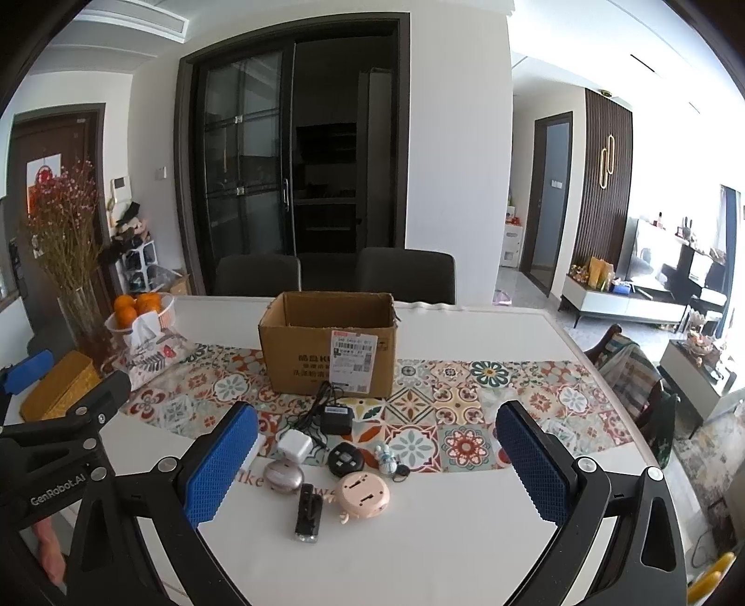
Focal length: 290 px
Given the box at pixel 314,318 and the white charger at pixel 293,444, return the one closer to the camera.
The white charger
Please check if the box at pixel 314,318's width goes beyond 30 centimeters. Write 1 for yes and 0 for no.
0
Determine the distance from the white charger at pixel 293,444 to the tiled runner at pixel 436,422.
24.7 centimeters
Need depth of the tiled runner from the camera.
48.0 centimeters
